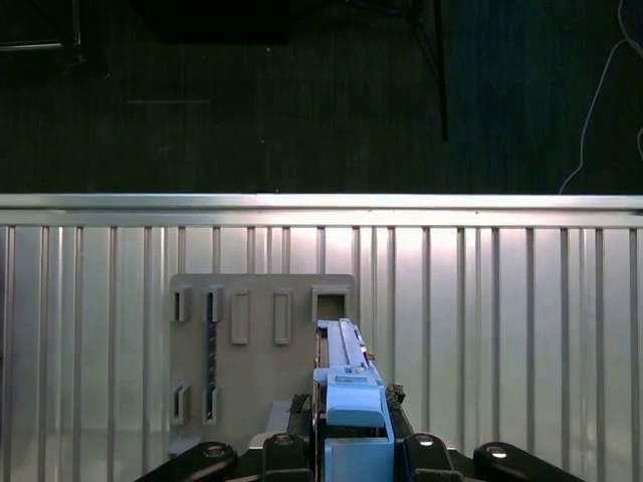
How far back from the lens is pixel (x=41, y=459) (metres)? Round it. I'd say 0.45 metres.
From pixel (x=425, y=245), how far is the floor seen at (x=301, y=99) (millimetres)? My estimate is 947 millimetres.
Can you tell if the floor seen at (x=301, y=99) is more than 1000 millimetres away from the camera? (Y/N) Y
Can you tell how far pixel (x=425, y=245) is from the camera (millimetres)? Roughly 455 millimetres from the viewpoint.
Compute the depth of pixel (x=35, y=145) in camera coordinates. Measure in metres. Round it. Its depth is about 1.26 metres.
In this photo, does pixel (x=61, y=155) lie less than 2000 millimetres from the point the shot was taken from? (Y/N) Y
